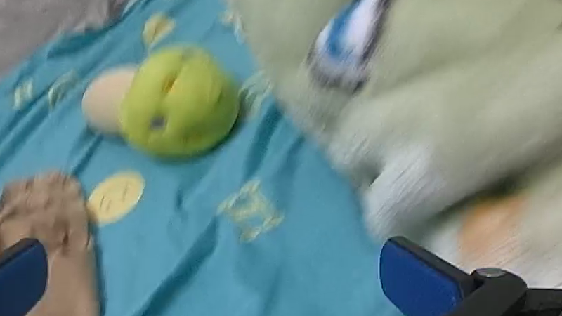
Q1. Would the green plush toy located at x=172, y=106 be in the half of this photo touching the neighbouring image if the neighbour went on the right?
A1. No

Q2. If you stood in front of the camera looking at it, would the tan garment located at x=43, y=208 be on your right?
A2. Yes

